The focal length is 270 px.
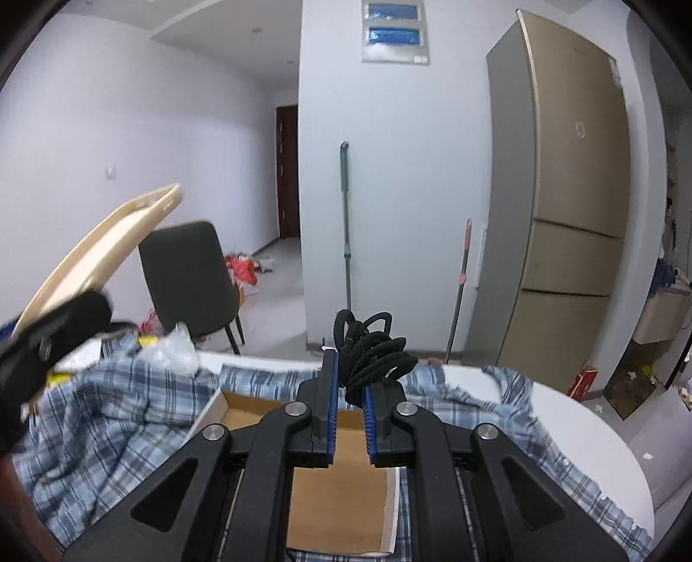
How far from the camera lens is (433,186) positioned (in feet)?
3.767

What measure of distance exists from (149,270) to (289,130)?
11.448 ft

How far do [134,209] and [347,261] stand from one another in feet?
3.989

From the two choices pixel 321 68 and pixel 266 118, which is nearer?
pixel 321 68

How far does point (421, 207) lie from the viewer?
1.198 metres

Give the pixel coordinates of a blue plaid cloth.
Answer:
(108, 415)

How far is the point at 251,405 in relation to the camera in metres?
0.328

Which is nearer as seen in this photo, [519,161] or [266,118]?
[519,161]

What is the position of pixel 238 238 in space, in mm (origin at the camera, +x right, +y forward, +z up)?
(-1273, 2975, 605)

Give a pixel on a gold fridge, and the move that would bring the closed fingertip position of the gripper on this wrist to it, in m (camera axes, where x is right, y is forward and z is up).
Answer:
[562,207], offset (0.728, 0.507, 0.308)

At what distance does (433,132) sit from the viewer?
1.043 metres

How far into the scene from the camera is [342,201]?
4.104 ft

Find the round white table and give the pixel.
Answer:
(596,450)

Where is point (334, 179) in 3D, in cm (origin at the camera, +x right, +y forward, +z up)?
(-5.0, 121.5, 53.0)

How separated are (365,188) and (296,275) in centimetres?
181.4

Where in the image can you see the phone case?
[90, 255]

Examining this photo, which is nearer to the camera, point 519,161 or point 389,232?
point 519,161

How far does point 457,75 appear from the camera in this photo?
88.8 cm

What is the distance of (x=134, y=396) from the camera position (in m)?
0.271

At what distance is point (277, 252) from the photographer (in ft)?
11.921

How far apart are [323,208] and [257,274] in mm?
1823
